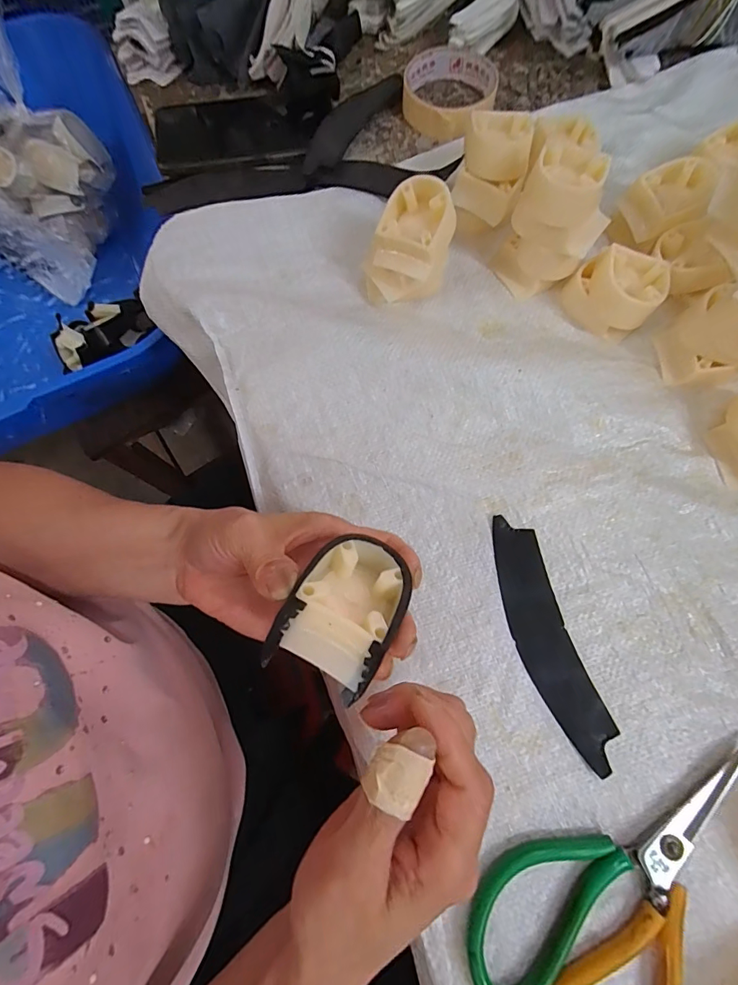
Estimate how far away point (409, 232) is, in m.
0.293
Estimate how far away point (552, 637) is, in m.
0.272
